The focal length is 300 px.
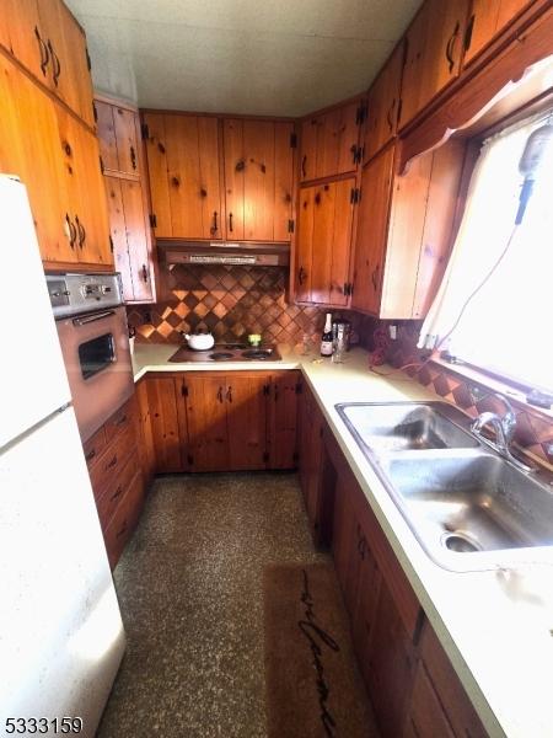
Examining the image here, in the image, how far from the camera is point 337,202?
6.22ft

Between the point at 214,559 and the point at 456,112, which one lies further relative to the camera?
the point at 214,559

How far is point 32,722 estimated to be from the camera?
695 millimetres

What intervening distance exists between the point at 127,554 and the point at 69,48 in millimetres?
2347

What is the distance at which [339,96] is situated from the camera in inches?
69.3

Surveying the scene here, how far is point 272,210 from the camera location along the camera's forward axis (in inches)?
83.2

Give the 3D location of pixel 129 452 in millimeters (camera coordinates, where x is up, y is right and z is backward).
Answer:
(-452, -799, -1650)

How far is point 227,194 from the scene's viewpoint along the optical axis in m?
2.07

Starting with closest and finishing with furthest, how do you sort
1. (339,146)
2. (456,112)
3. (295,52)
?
(456,112) → (295,52) → (339,146)

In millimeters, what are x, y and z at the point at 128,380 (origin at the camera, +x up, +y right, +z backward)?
(-61, -773, -1583)

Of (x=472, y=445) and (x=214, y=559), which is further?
(x=214, y=559)

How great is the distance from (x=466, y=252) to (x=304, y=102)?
4.43 feet

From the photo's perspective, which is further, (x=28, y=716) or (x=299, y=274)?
(x=299, y=274)

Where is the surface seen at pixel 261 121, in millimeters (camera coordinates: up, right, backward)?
(1614, -100, -1977)

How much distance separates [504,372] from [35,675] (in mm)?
1692

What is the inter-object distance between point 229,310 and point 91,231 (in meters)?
1.20

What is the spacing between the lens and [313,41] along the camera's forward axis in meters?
1.32

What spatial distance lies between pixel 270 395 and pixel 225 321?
80 cm

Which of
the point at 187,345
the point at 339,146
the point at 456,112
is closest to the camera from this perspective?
the point at 456,112

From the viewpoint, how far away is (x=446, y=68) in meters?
1.00

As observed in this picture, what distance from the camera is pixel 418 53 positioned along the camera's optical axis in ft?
3.84

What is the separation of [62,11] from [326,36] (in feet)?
3.44

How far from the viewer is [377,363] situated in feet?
6.39
